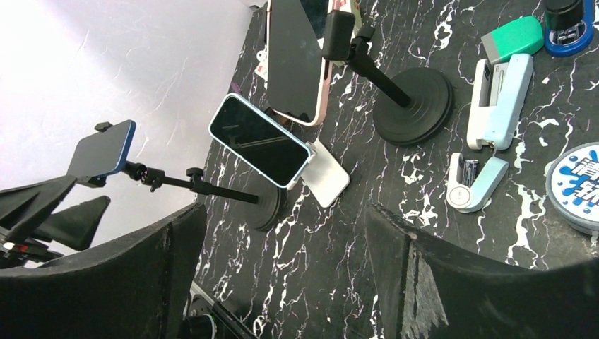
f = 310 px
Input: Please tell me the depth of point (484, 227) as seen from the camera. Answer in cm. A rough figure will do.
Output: That's 33 cm.
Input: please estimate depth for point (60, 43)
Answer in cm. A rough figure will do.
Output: Roughly 62 cm from the viewpoint.
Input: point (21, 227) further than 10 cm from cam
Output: yes
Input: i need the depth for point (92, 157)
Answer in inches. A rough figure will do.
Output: Around 16 in.
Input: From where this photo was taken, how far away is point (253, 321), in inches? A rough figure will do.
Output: 21 in.
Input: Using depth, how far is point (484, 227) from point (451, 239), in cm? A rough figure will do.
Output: Somewhere around 4 cm.
